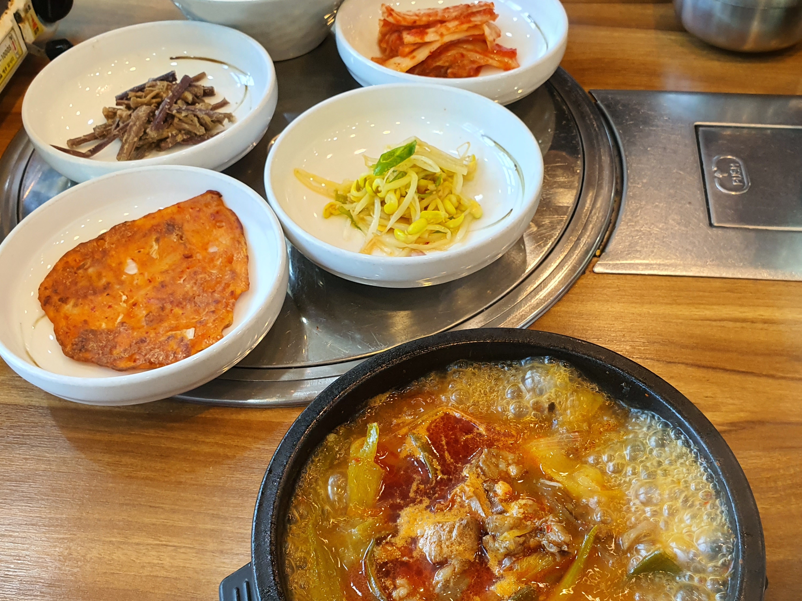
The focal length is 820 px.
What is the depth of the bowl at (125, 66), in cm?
48.2
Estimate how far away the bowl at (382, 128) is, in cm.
44.0
